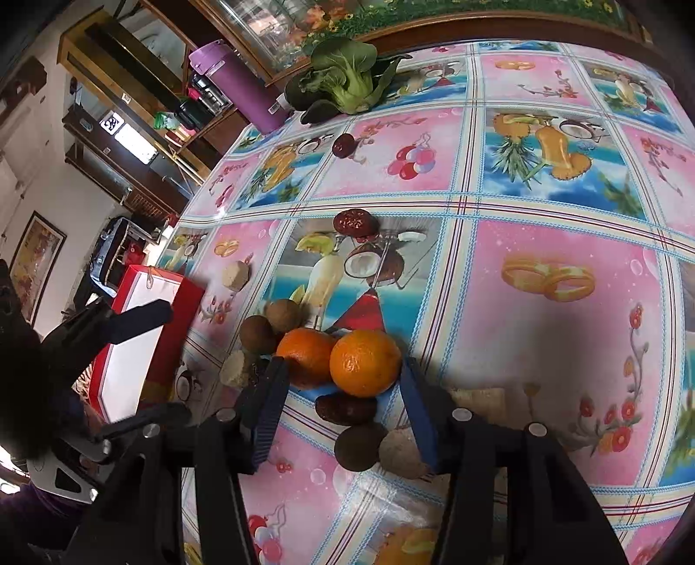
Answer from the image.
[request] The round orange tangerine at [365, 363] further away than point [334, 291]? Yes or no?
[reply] no
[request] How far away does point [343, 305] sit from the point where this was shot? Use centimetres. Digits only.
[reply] 16.1
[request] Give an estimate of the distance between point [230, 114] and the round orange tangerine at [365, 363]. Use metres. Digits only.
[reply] 1.544
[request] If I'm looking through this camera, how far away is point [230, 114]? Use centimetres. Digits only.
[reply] 110.9
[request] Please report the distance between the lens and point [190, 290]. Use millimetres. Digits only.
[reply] 241
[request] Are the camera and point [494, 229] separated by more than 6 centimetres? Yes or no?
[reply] yes
